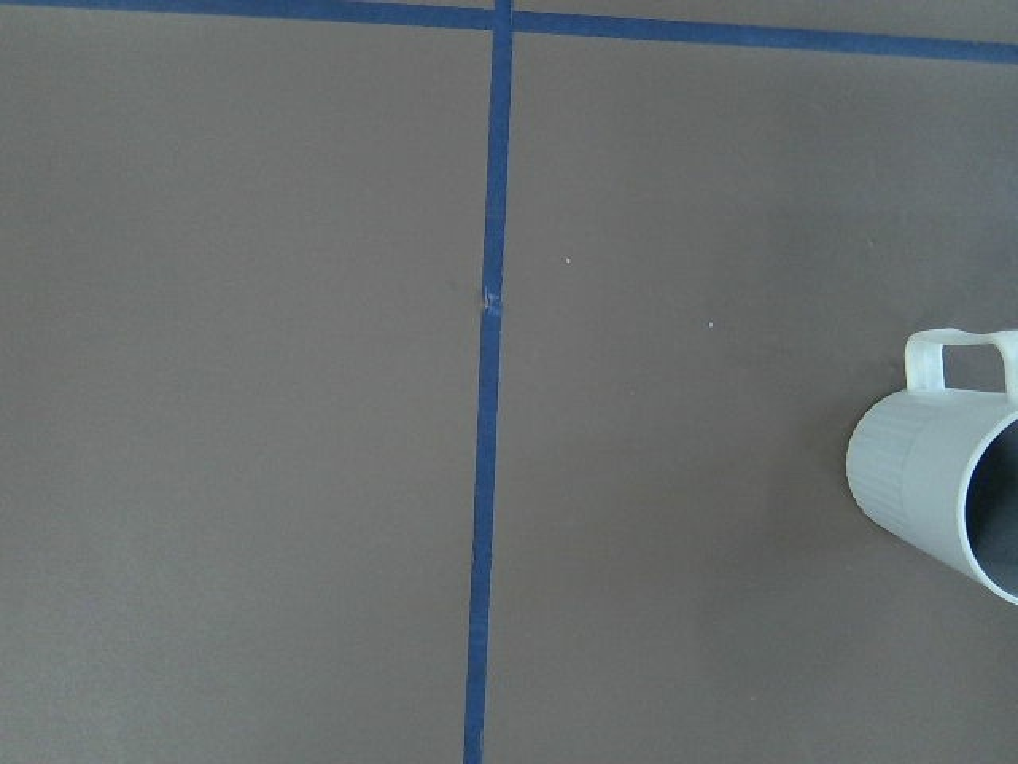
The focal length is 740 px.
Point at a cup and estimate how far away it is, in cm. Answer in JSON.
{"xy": [931, 465], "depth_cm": 30.5}
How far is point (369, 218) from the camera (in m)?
0.36
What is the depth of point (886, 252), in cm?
36.9
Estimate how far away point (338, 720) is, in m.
0.38
